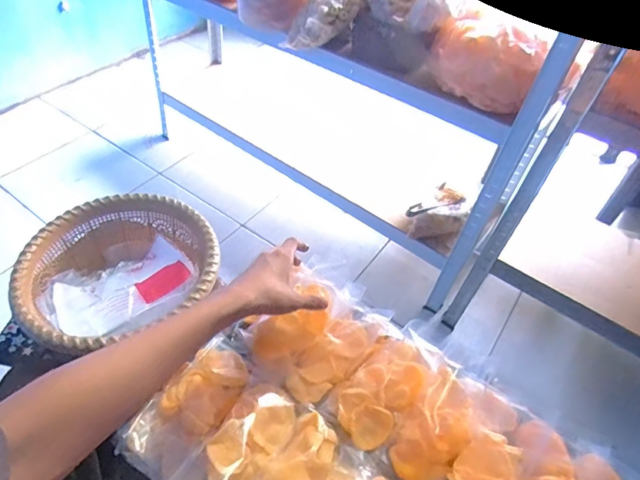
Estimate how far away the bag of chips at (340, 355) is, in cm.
64.0
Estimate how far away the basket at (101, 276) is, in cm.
67.6
